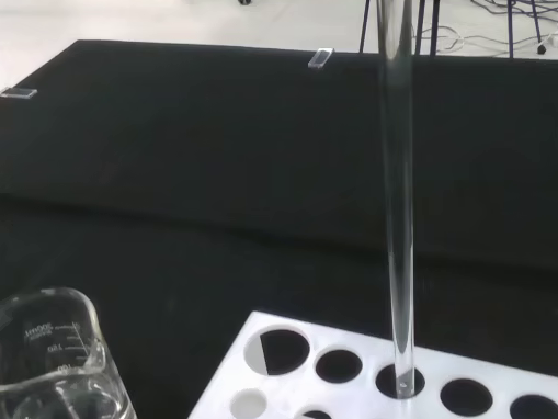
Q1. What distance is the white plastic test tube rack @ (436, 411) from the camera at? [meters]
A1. 0.279 m

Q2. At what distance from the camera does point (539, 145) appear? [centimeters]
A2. 58.7 cm

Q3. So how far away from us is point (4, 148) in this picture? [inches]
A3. 27.3 in

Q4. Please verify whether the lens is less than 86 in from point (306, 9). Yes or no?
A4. no

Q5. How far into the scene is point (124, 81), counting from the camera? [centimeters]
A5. 79.3 cm

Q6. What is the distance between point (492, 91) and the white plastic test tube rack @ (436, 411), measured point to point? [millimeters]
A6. 469 mm

